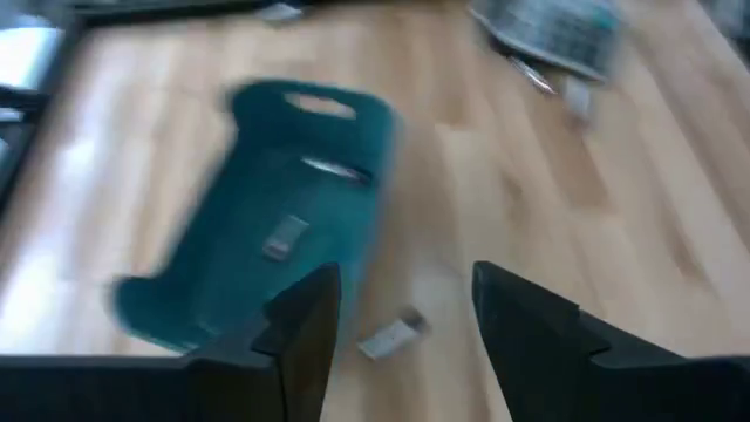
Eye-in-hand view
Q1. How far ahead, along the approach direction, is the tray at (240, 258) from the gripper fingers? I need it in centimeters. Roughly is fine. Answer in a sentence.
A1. The forward offset of the tray at (240, 258) from the gripper's fingertips along the gripper's axis is 18 cm.

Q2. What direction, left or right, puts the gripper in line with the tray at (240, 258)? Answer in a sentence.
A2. To reach the tray at (240, 258), the hand has to go left.

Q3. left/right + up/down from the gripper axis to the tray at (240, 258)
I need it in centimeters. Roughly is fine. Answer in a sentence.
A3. To line the gripper up with the tray at (240, 258) in its own frame, it should move 12 cm left and 9 cm down.

